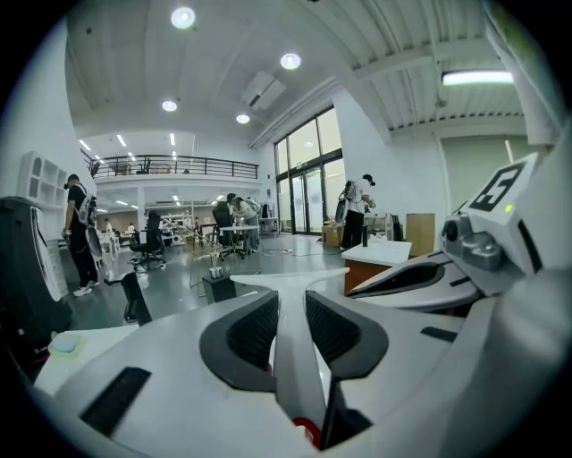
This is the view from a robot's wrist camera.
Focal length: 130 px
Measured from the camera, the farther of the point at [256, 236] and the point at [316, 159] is the point at [316, 159].
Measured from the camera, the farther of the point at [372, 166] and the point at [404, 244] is the point at [372, 166].
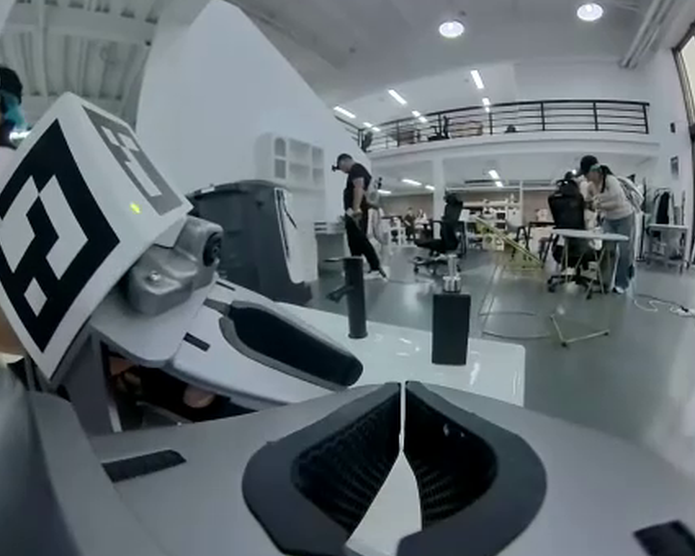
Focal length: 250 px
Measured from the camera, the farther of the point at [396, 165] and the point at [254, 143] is the point at [396, 165].
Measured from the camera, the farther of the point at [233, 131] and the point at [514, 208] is the point at [514, 208].
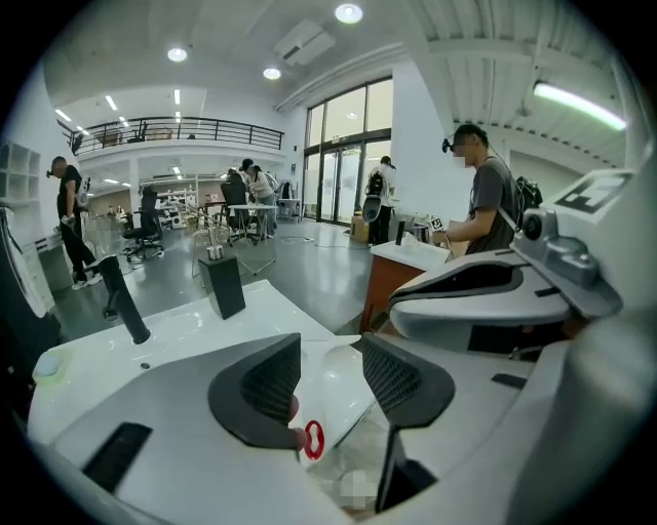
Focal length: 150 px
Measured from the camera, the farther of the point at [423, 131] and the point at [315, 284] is the point at [423, 131].
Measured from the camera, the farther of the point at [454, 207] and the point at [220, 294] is the point at [454, 207].
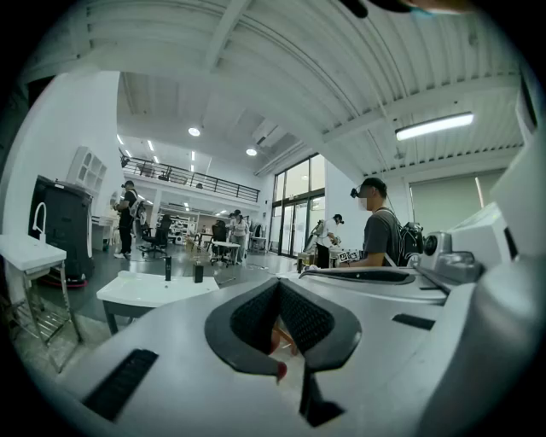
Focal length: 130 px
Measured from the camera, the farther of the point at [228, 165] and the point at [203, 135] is the point at [228, 165].
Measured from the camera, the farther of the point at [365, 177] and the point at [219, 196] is the point at [219, 196].
